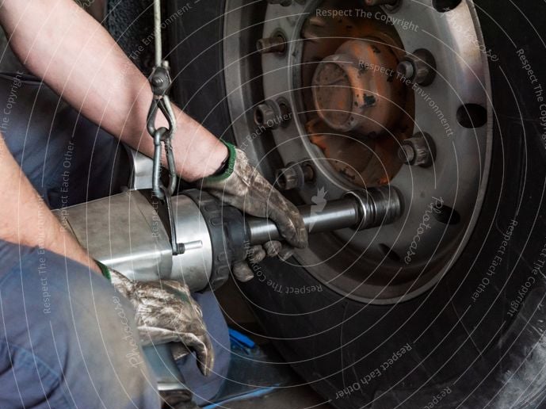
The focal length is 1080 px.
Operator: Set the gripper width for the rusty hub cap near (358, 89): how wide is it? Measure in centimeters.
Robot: 12.1 centimeters
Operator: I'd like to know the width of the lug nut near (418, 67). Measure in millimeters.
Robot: 41 millimeters
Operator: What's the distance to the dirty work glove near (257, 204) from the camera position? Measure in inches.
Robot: 52.3 inches
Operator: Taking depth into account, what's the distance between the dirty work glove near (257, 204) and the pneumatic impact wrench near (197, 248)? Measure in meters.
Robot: 0.108 meters
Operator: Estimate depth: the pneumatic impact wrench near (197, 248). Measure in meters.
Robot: 1.262 meters
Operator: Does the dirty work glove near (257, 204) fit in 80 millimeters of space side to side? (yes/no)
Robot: no
